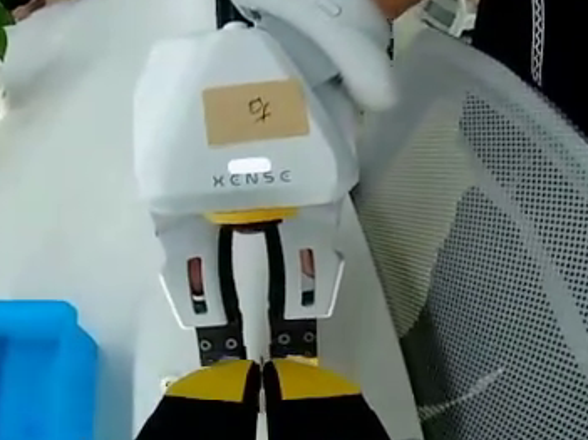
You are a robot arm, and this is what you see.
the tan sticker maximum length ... 2.5 centimeters
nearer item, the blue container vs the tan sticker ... the tan sticker
